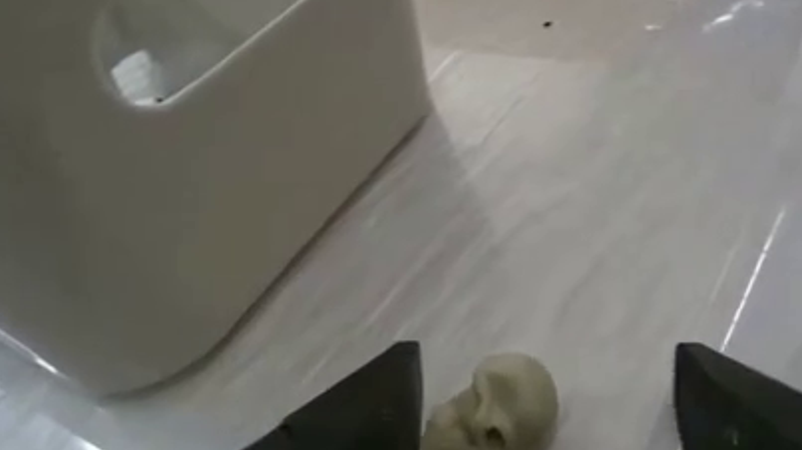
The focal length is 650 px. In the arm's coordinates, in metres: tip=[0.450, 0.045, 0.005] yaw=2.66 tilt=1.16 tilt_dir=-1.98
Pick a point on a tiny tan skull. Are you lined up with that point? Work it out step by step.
Tiny tan skull: pixel (496, 415)
Where the gripper would land if lowered vertically: (550, 371)
Gap right in the picture ≈ -0.009 m
Gap up in the picture ≈ -0.008 m
Picture right, in the arm's axes = (cos(yaw), sin(yaw)) = (cos(2.66), sin(2.66)) = (-0.886, 0.463)
Picture up, in the arm's axes = (-sin(yaw), cos(yaw)) = (-0.463, -0.886)
Move = gap right × picture right + gap up × picture up = -0.009 × (-0.886, 0.463) + (-0.008) × (-0.463, -0.886) = (0.012, 0.003) m
New position = tip + move = (0.450, 0.045) + (0.012, 0.003) = (0.462, 0.048) m
Distance to move = √(0.012² + 0.003²) = 0.012 m
Lined up (within 0.02 m)? 0.012 < 0.02, so yes
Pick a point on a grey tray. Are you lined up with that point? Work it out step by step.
Grey tray: pixel (110, 132)
Where the gripper would land if lowered vertically: (550, 371)
Gap right in the picture ≈ -0.063 m
Gap up in the picture ≈ 0.022 m
Picture right, in the arm's axes = (cos(yaw), sin(yaw)) = (cos(2.66), sin(2.66)) = (-0.886, 0.463)
Picture up, in the arm's axes = (-sin(yaw), cos(yaw)) = (-0.463, -0.886)
Move = gap right × picture right + gap up × picture up = -0.063 × (-0.886, 0.463) + 0.022 × (-0.463, -0.886) = (0.046, -0.049) m
New position = tip + move = (0.450, 0.045) + (0.046, -0.049) = (0.496, -0.004) m
Distance to move = √(0.046² + (-0.049)²) = 0.067 m
Lined up (within 0.02 m)? 0.067 ≥ 0.02, so no
